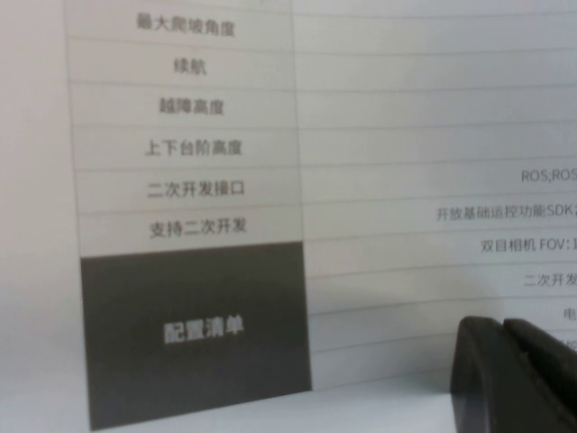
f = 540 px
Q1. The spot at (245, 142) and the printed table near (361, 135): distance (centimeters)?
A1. about 2.9 cm

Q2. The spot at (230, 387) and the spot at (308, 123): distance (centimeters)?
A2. about 6.5 cm

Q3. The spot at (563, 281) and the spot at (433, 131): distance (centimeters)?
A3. about 5.3 cm

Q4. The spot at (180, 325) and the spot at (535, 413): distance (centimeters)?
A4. about 7.3 cm

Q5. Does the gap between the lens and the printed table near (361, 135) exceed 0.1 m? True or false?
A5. true

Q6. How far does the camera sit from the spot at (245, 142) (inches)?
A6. about 5.1 in

